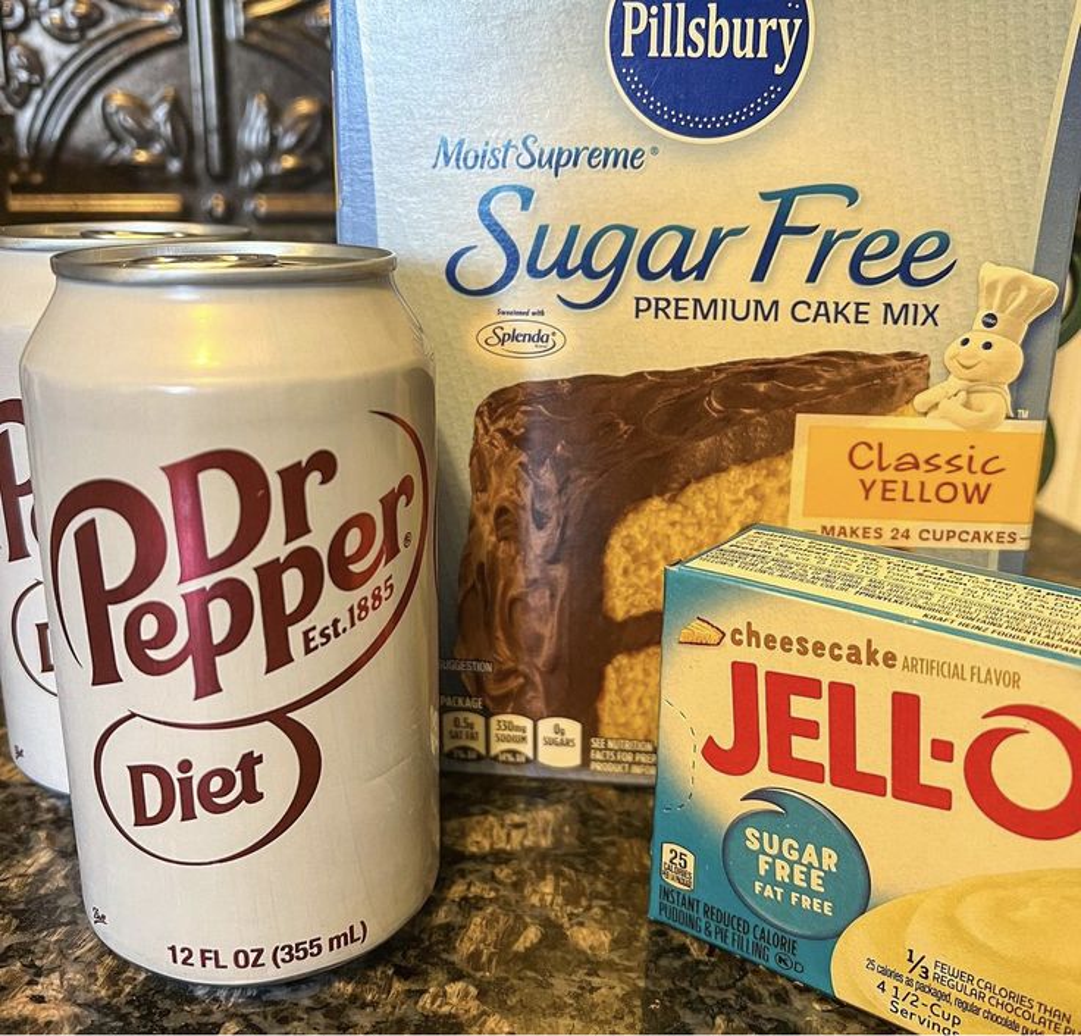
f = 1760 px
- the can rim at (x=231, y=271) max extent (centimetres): 5.5
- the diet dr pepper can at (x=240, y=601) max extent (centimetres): 11.8
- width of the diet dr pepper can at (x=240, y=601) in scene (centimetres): 6.2
